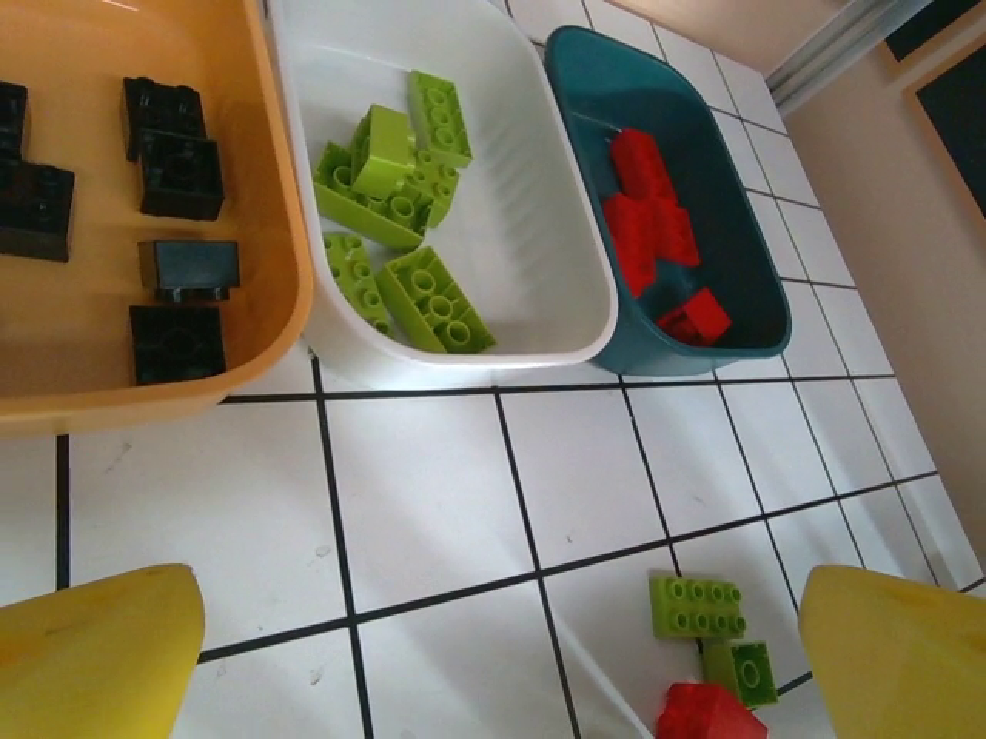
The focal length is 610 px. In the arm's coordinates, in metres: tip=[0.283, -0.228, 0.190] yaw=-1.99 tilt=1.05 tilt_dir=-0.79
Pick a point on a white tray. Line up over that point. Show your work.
White tray: at (518, 242)
Spot straight below the gripper: (238, 648)
Error right in the image ≈ 0.117 m
Error up in the image ≈ 0.233 m
Image right, in the arm's axes = (cos(yaw), sin(yaw)) = (cos(-1.99), sin(-1.99)) = (-0.407, -0.913)
Image up, in the arm's axes = (-sin(yaw), cos(yaw)) = (0.913, -0.407)
Move = error right × image right + error up × image up = 0.117 × (-0.407, -0.913) + 0.233 × (0.913, -0.407) = (0.165, -0.202) m
New position = tip + move = (0.283, -0.228) + (0.165, -0.202) = (0.448, -0.430) m
Distance to move = √(0.165² + (-0.202)²) = 0.261 m
Lined up before the move (within 0.02 m)? 0.261 ≥ 0.02, so no
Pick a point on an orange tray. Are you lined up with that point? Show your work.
Orange tray: at (67, 354)
Spot straight below the gripper: (238, 648)
Error right in the image ≈ -0.084 m
Error up in the image ≈ 0.100 m
Image right, in the arm's axes = (cos(yaw), sin(yaw)) = (cos(-1.99), sin(-1.99)) = (-0.407, -0.913)
Image up, in the arm's axes = (-sin(yaw), cos(yaw)) = (0.913, -0.407)
Move = error right × image right + error up × image up = -0.084 × (-0.407, -0.913) + 0.100 × (0.913, -0.407) = (0.125, 0.036) m
New position = tip + move = (0.283, -0.228) + (0.125, 0.036) = (0.408, -0.192) m
Distance to move = √(0.125² + 0.036²) = 0.130 m
Lined up (within 0.02 m)? 0.130 ≥ 0.02, so no
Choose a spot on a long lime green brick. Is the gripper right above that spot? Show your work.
Long lime green brick: at (425, 300)
Spot straight below the gripper: (238, 648)
Error right in the image ≈ 0.056 m
Error up in the image ≈ 0.163 m
Image right, in the arm's axes = (cos(yaw), sin(yaw)) = (cos(-1.99), sin(-1.99)) = (-0.407, -0.913)
Image up, in the arm's axes = (-sin(yaw), cos(yaw)) = (0.913, -0.407)
Move = error right × image right + error up × image up = 0.056 × (-0.407, -0.913) + 0.163 × (0.913, -0.407) = (0.126, -0.117) m
New position = tip + move = (0.283, -0.228) + (0.126, -0.117) = (0.409, -0.345) m
Distance to move = √(0.126² + (-0.117)²) = 0.172 m
Lined up (within 0.02 m)? 0.172 ≥ 0.02, so no
